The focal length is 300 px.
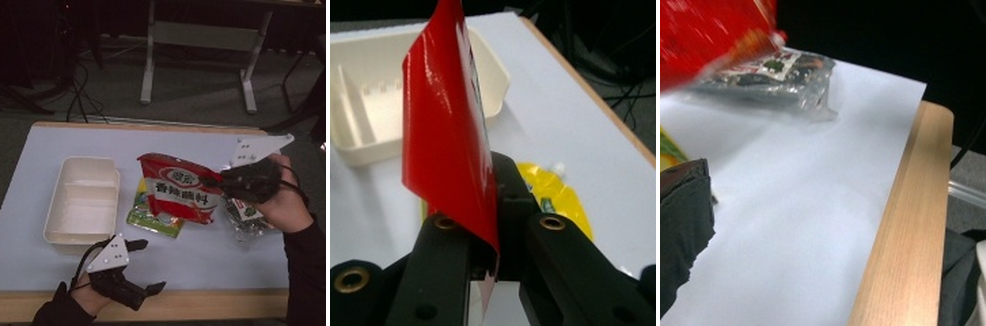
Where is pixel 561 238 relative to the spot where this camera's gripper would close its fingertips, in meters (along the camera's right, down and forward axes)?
(0.022, 0.011, -0.044)

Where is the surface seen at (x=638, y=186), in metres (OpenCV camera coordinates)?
(0.206, 0.034, 0.453)

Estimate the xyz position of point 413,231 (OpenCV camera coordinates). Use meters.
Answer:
(-0.093, 0.080, 0.334)

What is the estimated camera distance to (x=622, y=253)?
38.6 cm

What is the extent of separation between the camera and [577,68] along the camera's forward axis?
1.63 meters

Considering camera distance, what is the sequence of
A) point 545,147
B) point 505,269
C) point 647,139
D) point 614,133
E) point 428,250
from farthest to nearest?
point 647,139
point 614,133
point 545,147
point 505,269
point 428,250

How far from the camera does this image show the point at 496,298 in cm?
31.8

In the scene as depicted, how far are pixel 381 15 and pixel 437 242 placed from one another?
1.50m

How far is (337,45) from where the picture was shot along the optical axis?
1.135 feet

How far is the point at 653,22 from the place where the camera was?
1.36 m

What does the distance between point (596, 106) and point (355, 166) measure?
0.41m

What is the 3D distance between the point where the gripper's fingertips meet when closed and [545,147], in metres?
0.35

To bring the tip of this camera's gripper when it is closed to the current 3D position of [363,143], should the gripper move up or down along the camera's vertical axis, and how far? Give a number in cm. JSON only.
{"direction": "up", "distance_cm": 3.2}

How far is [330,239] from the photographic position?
1.005 ft

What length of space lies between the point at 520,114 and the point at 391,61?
0.697 feet

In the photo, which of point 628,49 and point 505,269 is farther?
point 628,49

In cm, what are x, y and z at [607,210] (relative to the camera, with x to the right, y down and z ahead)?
(15.1, 6.3, 41.7)

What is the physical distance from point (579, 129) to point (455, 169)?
0.45m

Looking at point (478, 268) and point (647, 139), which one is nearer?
point (478, 268)

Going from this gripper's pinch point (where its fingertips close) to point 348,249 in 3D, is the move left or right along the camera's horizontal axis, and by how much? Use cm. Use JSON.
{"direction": "left", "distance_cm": 15.2}

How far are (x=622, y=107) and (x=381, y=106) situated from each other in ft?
4.64

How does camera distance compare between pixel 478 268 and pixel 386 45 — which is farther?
pixel 386 45

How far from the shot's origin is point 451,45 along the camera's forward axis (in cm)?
6.7

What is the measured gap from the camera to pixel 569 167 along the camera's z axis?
0.44m

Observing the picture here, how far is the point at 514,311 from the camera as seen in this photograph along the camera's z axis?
315 millimetres

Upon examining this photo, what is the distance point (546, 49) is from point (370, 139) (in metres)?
0.40

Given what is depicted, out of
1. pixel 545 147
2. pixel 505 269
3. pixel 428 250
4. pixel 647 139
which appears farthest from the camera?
pixel 647 139
